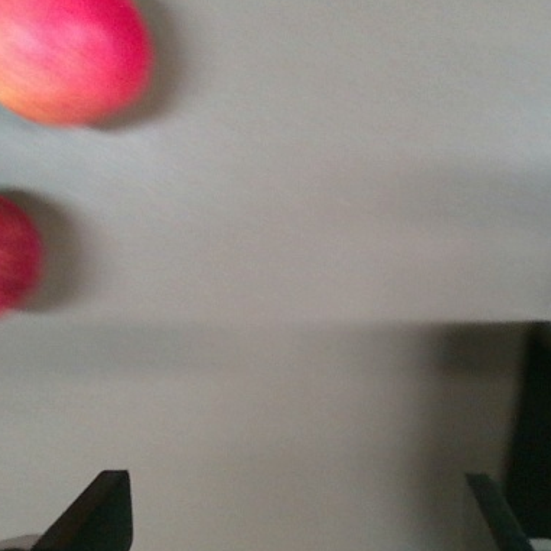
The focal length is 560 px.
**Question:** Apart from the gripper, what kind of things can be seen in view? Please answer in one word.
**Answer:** Fruit

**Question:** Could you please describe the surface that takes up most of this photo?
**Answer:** A plain, light grey surface

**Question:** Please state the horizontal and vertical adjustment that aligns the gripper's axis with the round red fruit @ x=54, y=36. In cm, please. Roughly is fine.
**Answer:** left: 10 cm, up: 16 cm

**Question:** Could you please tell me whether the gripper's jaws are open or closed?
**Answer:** Open, set wide apart

